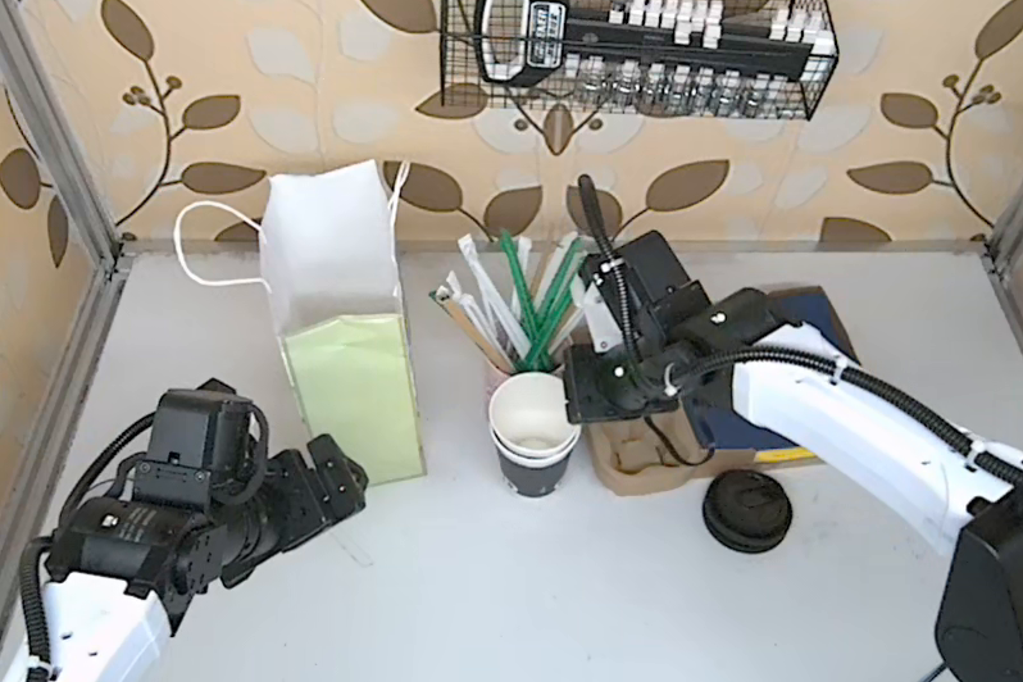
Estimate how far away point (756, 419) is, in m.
0.624
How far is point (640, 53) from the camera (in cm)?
85.5
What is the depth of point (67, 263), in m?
1.192
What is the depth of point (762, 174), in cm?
117.4
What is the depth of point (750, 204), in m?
1.213
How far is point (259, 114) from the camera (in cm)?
110.6
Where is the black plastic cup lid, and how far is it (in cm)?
(745, 510), 96.3 cm
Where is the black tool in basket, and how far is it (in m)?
(527, 35), 0.861 m
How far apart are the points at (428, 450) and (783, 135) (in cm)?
56.4
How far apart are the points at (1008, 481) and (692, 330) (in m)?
0.215
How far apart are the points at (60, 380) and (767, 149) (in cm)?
90.8
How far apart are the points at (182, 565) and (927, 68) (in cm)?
94.6
